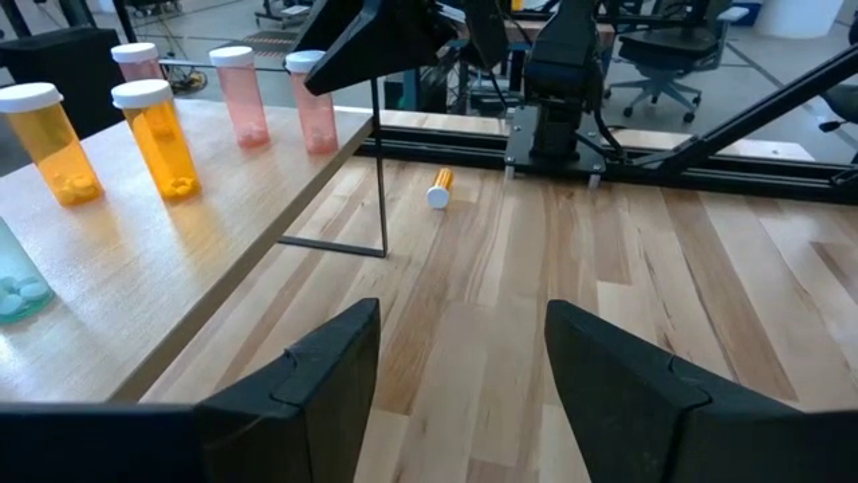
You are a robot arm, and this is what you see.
- As pictured, is the pink medicine bottle at (x=314, y=105) to the right or the left of the gripper fingers?
- left
- The pink medicine bottle at (x=314, y=105): which way does the yellow medicine bottle at (x=141, y=95) have to move to get there, right or left?
- right
- Looking at the picture, are the fingertips to the right or to the left of the cap at (x=231, y=55)?
- right
